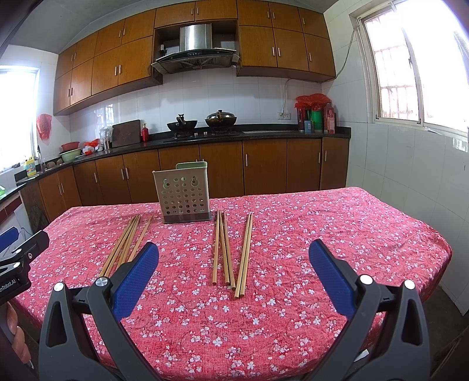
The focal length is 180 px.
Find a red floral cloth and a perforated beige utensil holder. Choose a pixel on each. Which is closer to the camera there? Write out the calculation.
Red floral cloth: pixel (189, 327), depth ≈ 18.5 cm
Perforated beige utensil holder: pixel (183, 187), depth ≈ 42.7 cm
Depths: 18.5 < 42.7
Closer: red floral cloth
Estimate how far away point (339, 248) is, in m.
0.313
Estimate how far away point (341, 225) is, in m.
0.392
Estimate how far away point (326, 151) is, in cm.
164.2
